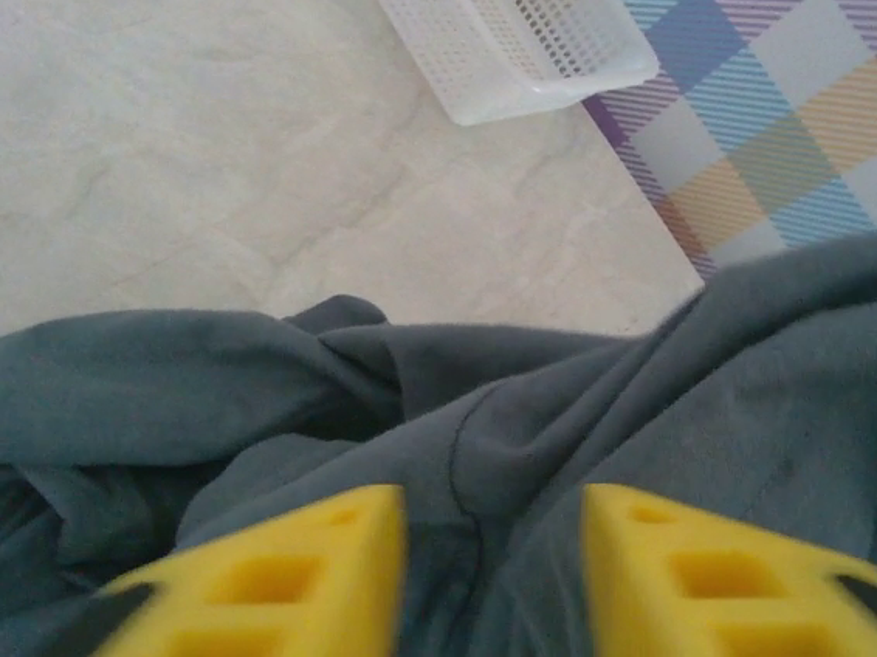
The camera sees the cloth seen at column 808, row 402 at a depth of 104 mm.
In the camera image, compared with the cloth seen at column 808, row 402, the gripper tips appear lower.
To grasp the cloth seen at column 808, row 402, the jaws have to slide right.
